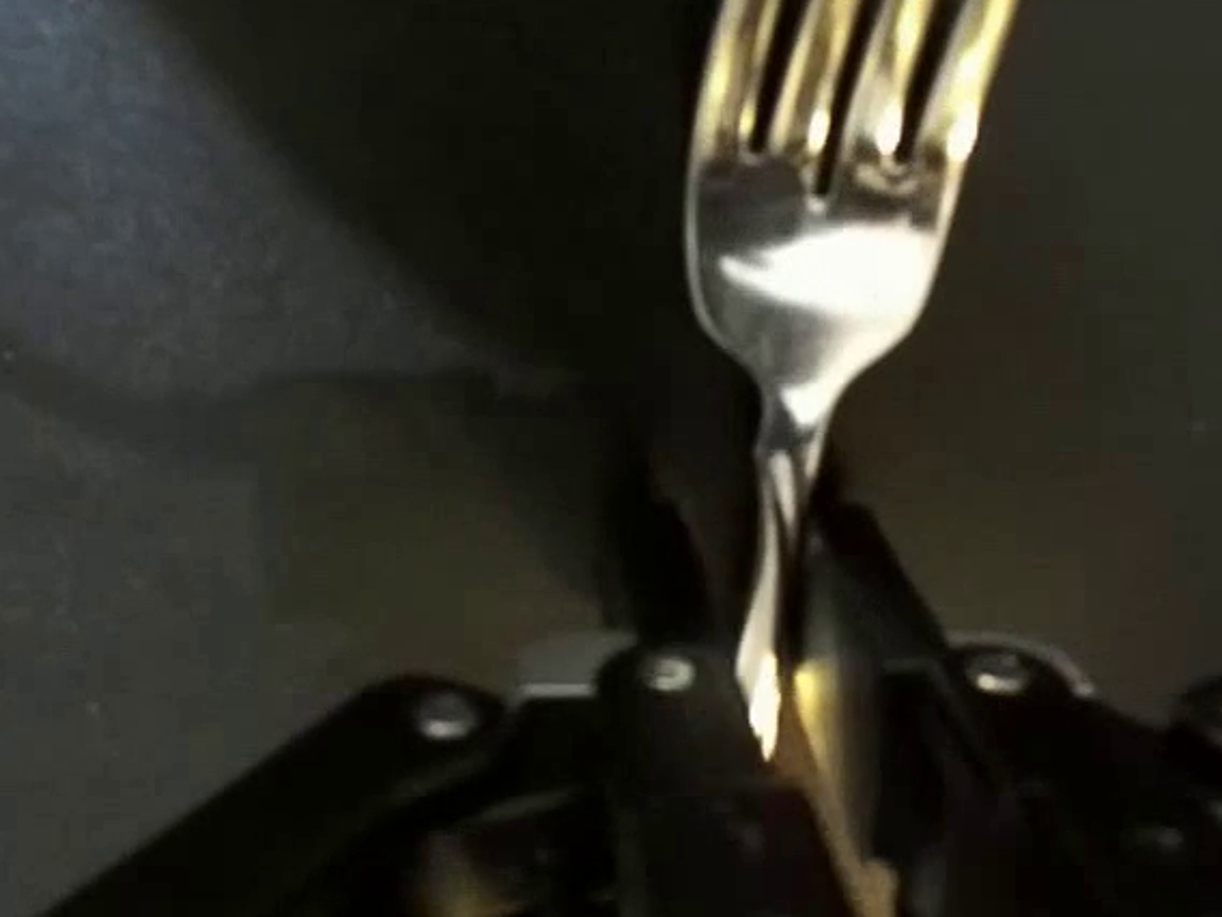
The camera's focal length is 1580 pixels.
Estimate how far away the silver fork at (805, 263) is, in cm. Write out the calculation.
Physical size ~ 2.3 cm
Edge pixels: (686, 226), (924, 300)
Size in pixels = sqrt((924 - 686)**2 + (300 - 226)**2) = 249 px
Depth = focal length * physical size / size in pixels = 1580 * 2.3 / 249 = 14.6 cm
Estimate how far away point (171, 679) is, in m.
0.182
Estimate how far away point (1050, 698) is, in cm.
12.5
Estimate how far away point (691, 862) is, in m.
0.096
